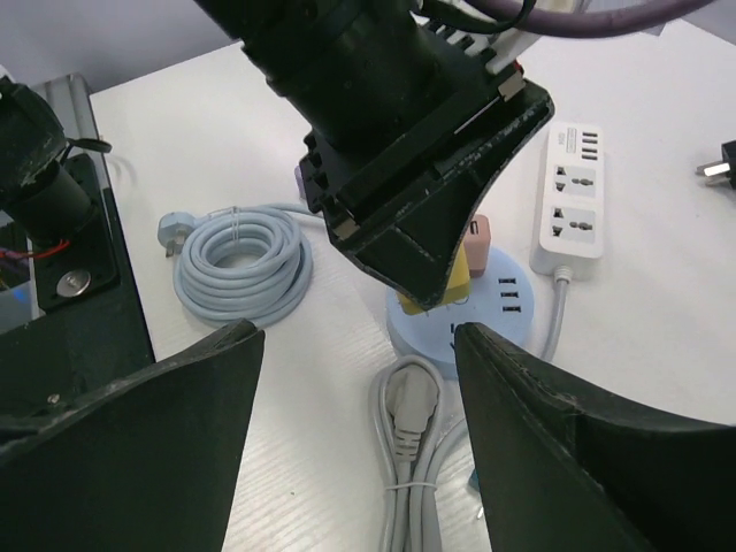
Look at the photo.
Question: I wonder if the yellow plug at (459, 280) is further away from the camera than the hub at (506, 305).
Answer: No.

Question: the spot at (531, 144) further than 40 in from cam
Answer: No.

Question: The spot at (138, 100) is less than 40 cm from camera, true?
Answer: No.

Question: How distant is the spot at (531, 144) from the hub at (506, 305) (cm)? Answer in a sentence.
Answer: The vector from the hub at (506, 305) to the spot at (531, 144) has a length of 21.2 cm.

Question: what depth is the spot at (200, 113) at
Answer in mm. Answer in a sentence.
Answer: Along the camera's viewing axis, the spot at (200, 113) is 537 mm out.

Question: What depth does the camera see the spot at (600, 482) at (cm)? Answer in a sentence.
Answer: The spot at (600, 482) is at a depth of 6.0 cm.

